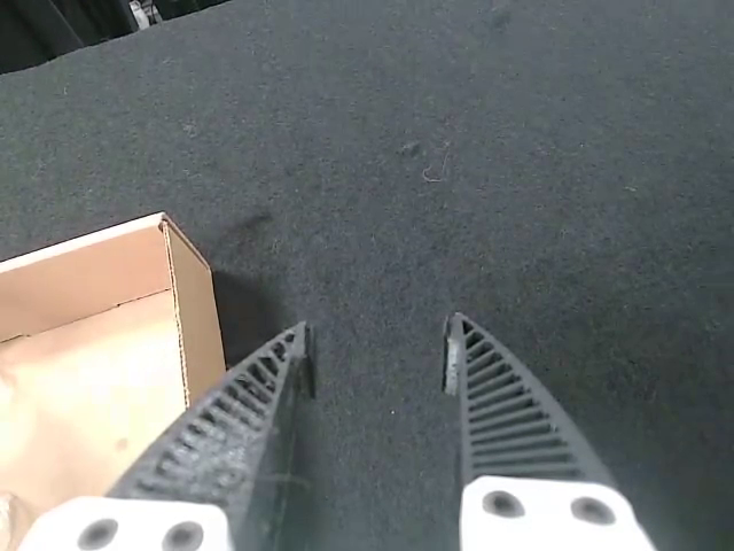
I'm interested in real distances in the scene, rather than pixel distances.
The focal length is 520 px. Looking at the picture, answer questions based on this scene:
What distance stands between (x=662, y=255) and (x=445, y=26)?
0.18m

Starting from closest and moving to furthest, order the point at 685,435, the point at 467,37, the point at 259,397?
the point at 259,397
the point at 685,435
the point at 467,37

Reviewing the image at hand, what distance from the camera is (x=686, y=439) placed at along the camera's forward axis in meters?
0.19

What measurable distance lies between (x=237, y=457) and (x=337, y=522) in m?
0.13

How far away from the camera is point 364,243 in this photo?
0.836 feet

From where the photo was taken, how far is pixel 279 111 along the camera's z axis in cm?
30.5

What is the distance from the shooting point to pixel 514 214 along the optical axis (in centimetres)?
24.8

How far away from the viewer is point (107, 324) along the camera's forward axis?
10.11 inches

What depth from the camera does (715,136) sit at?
250 mm

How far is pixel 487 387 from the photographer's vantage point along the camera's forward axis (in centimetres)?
10.8

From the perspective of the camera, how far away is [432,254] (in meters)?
0.25

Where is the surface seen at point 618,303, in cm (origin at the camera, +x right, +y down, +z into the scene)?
(10.9, 1.5, 22.1)

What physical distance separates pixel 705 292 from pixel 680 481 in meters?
0.08

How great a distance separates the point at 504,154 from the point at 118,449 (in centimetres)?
22.7

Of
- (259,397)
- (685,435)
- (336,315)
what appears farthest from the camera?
(336,315)

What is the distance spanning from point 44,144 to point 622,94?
0.34 metres

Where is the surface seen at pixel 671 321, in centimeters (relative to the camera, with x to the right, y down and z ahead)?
(12.7, 2.2, 21.4)

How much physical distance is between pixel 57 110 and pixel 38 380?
0.18 metres

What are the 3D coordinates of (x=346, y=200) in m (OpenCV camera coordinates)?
(-0.007, -0.035, 0.268)

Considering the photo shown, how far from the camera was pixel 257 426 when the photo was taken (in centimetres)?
9.7

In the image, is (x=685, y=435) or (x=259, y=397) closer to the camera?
(x=259, y=397)

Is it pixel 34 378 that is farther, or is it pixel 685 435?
pixel 34 378

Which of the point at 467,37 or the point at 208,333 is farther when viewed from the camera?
the point at 467,37
